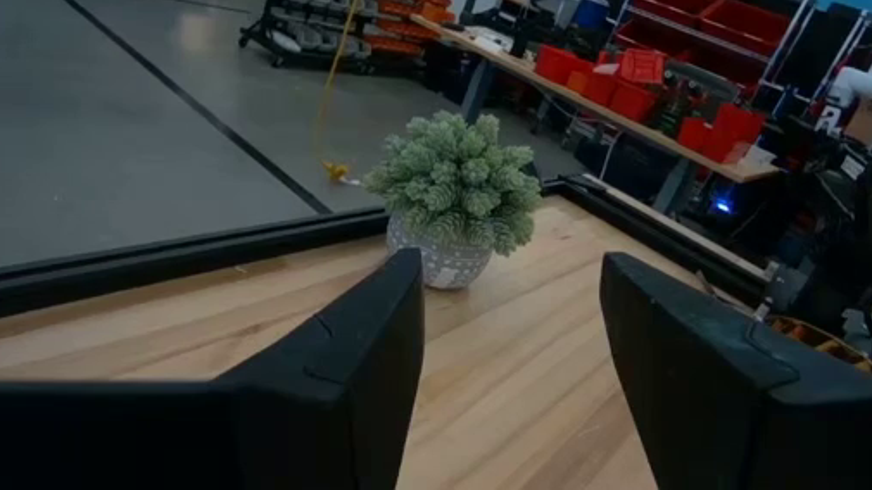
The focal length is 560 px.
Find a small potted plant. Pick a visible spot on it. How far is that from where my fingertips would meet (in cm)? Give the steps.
Where the fingertips would meet: pixel (523, 281), depth ≈ 11.0 cm
Small potted plant: pixel (451, 182), depth ≈ 42.6 cm
Forward = object depth - fingertip depth = 42.6 - 11.0 = 31.6 cm
Right of the fingertips ≈ -2.5 cm
Down from the fingertips ≈ -2.1 cm
Total distance = sqrt(forward^2 + right^2 + down^2) = sqrt(31.6^2 + (-2.5)^2 + (-2.1)^2) = 31.8 cm
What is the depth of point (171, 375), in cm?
30.3
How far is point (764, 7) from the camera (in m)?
3.916
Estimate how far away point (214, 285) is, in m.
0.382
